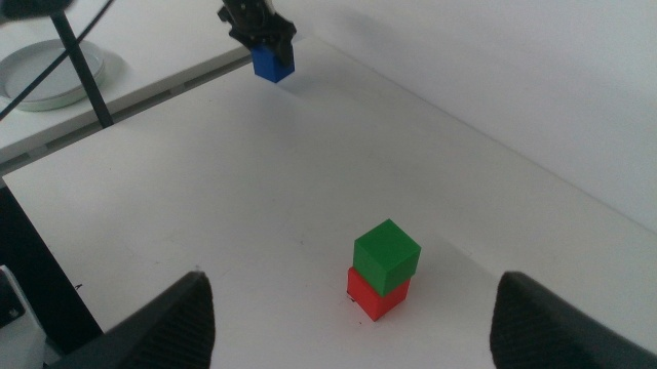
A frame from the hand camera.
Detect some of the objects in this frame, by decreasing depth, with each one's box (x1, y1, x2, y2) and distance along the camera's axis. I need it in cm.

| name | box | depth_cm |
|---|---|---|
| white round plate | [0, 40, 105, 111] | 78.3 |
| red cube | [347, 268, 410, 321] | 51.2 |
| green cube | [353, 219, 421, 296] | 46.4 |

